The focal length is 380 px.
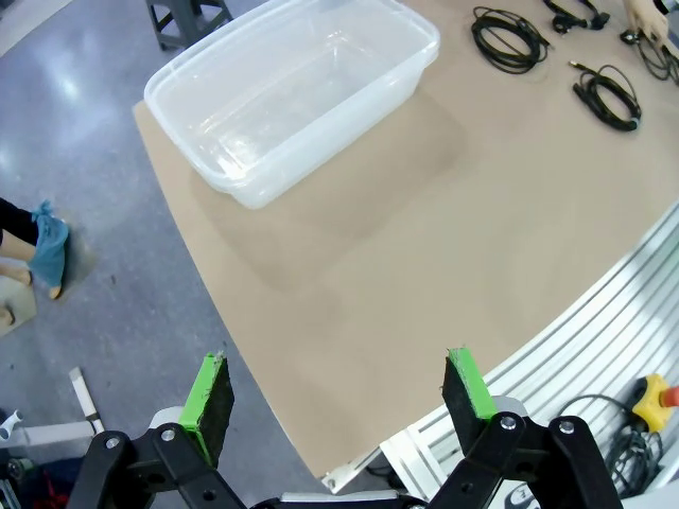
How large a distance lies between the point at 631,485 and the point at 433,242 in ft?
1.97

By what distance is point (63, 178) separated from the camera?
154.0 cm

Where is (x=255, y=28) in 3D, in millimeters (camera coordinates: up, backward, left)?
(310, -437, 110)

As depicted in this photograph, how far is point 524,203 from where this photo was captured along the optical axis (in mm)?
465

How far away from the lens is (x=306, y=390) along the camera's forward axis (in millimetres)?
408

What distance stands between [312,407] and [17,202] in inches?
81.64

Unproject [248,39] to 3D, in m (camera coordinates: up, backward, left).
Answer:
(0.296, -0.444, 0.119)

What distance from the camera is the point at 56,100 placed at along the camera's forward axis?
5.571 feet

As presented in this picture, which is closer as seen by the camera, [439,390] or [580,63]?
[439,390]

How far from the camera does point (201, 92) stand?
1.502ft

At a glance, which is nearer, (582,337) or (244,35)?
(244,35)

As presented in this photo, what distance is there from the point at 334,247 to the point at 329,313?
78 mm

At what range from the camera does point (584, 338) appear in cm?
55.6

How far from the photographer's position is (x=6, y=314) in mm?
1314

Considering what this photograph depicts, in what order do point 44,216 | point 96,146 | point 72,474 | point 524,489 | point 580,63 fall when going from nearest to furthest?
point 524,489 → point 580,63 → point 72,474 → point 44,216 → point 96,146

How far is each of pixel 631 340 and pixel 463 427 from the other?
672 mm

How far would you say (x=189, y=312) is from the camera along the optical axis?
1355mm
